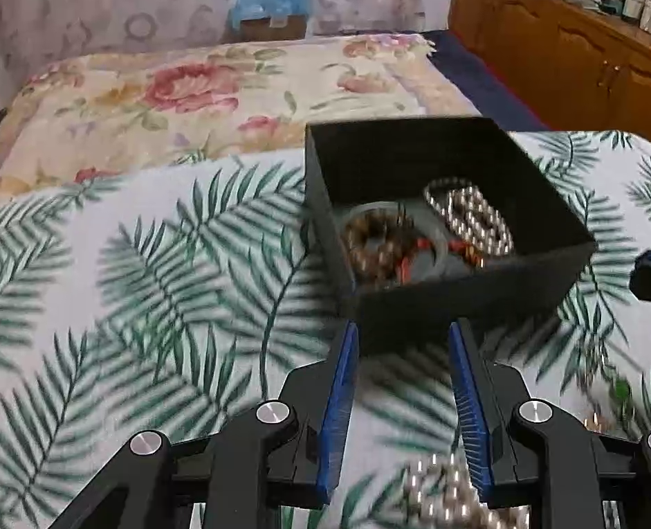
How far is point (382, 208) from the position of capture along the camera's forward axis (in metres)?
0.262

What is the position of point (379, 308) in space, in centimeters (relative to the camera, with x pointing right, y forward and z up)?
(2.2, 17.4, -1.8)

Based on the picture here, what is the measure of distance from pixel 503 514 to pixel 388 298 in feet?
0.358

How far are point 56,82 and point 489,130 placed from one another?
4.082ft

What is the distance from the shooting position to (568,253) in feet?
0.579

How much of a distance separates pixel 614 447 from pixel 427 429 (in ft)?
0.407

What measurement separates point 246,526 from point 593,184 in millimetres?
364

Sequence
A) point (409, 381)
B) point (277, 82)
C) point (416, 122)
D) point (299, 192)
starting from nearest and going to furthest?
point (409, 381)
point (416, 122)
point (299, 192)
point (277, 82)

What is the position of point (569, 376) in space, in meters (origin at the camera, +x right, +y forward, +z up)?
(0.126, 0.194, -0.063)

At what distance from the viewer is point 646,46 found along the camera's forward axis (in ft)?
3.120

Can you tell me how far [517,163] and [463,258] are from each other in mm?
69

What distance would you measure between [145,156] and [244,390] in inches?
29.11

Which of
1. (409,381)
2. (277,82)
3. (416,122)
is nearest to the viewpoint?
(409,381)

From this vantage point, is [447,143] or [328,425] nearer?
[328,425]

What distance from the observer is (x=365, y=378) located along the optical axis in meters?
0.199

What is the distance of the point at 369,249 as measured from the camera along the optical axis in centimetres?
23.8

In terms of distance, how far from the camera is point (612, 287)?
0.233 meters

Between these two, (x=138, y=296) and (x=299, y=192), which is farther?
(x=299, y=192)

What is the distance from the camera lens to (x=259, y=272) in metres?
0.242

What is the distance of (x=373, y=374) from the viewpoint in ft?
0.658

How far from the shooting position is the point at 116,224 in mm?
264

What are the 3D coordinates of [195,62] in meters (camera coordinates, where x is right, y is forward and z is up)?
(-0.409, 1.122, 0.577)

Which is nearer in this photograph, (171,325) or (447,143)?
(171,325)
